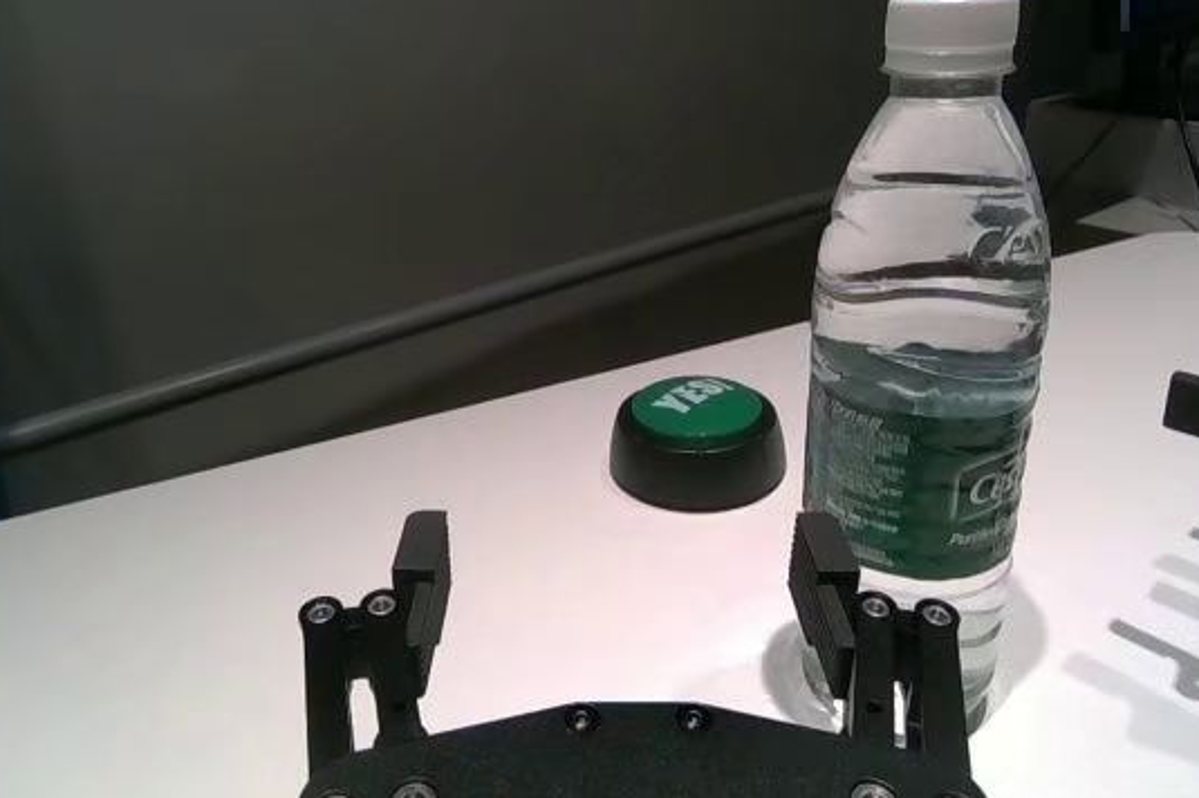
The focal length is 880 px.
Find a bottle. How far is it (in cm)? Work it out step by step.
Position in the image: (933, 261)
Edge pixels: (811, 334), (1038, 367)
Size in pixels = sqrt((1038 - 811)^2 + (367 - 334)^2) = 229 px
True size ≈ 6.1 cm
Distance from the camera = focal length * true size / size in pixels = 880 * 6.1 / 229 = 23.4 cm
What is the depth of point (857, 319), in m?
0.240
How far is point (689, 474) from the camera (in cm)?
40.6
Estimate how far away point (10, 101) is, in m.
0.745
